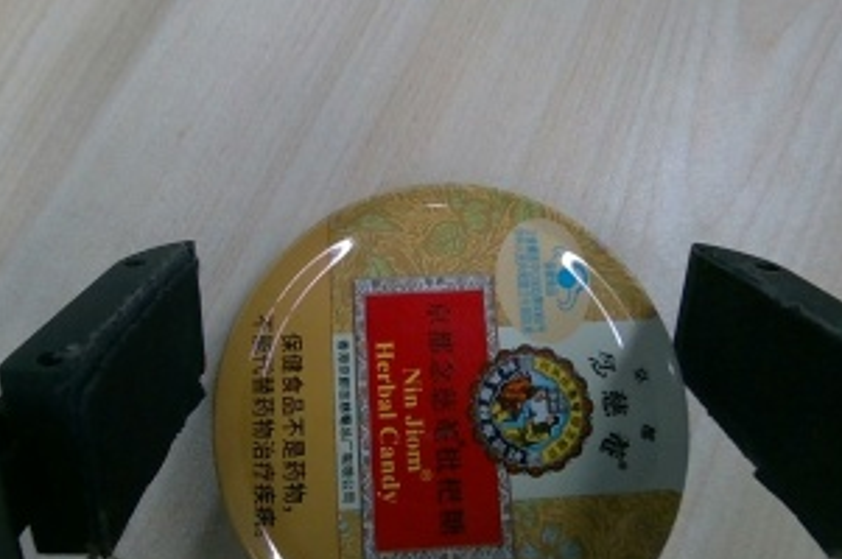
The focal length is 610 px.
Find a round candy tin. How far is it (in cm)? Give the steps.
Pixel: (448, 437)
Edge pixels: (218, 380), (677, 376)
Apparent size = √((677 − 218)² + (380 − 376)²) = 459 px
Actual size ≈ 6.9 cm
Depth = focal length × actual size / apparent size = 610 × 6.9 / 459 = 9.2 cm
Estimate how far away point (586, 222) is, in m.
0.12
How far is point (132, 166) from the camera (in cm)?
12.0
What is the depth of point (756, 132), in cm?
12.7
